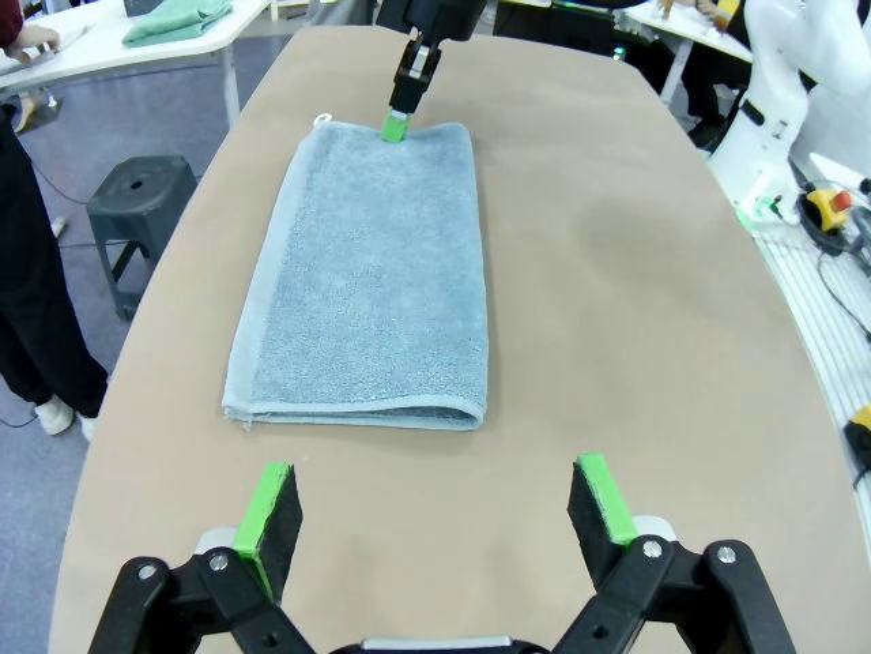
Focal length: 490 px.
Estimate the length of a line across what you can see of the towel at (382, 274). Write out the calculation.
Physical size ≈ 17.9 cm
Edge pixels: (256, 269), (483, 278)
Apparent size = √((483 − 256)² + (278 − 269)²) = 227 px
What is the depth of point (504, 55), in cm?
69.3
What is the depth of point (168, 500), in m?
0.258
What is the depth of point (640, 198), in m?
0.490
